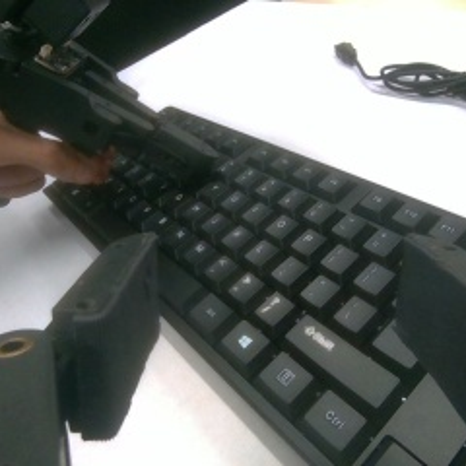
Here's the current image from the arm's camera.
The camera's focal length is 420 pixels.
the space bar near 325,348 tip-to-tip length (cm): 4
the space bar near 325,348 distance to camera (cm): 16
